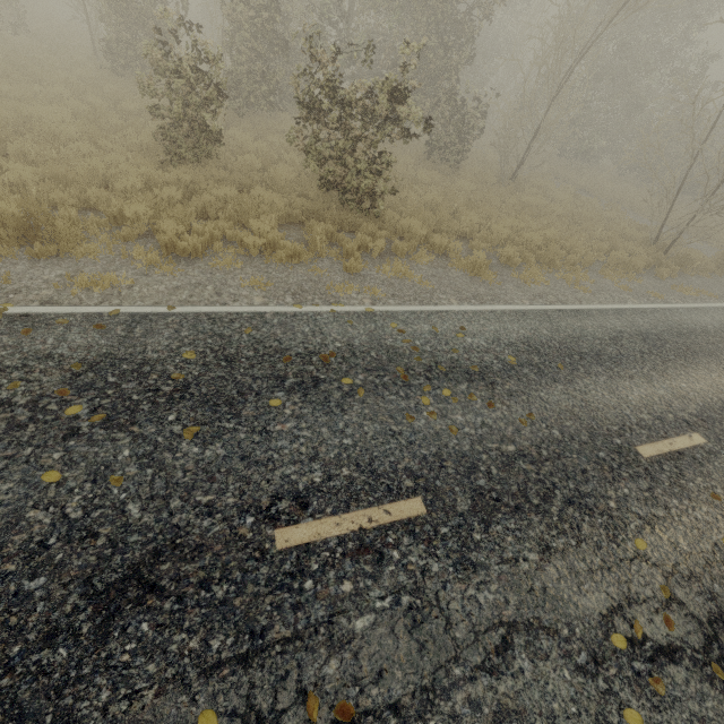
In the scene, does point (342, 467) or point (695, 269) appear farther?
point (695, 269)

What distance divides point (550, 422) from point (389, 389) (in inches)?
91.8

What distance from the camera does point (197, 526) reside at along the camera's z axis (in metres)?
3.12

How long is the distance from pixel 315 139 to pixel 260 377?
619 cm

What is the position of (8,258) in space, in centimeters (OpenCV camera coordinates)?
(-545, -159, 558)

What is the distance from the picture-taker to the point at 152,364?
4371mm

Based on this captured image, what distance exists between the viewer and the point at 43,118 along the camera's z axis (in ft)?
31.7

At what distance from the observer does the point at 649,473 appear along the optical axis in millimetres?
4777

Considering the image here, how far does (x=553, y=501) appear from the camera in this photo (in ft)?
13.5

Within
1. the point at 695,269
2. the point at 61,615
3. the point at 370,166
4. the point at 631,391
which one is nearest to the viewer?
the point at 61,615

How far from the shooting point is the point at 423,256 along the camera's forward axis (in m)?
8.85

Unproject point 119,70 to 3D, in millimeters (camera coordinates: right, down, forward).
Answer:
(-10432, -12523, 15562)

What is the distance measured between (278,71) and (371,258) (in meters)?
10.5

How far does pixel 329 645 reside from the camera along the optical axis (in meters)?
2.72

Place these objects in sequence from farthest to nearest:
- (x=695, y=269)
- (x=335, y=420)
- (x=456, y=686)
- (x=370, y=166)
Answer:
(x=695, y=269) → (x=370, y=166) → (x=335, y=420) → (x=456, y=686)

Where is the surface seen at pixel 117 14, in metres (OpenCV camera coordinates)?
(-9.08, -12.89, 13.41)

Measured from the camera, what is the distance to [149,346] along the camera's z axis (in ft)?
15.1

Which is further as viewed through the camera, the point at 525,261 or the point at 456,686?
the point at 525,261

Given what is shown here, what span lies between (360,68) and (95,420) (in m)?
18.8

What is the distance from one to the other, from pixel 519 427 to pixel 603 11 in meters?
27.1

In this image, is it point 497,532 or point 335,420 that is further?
point 335,420

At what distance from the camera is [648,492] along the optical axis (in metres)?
4.53
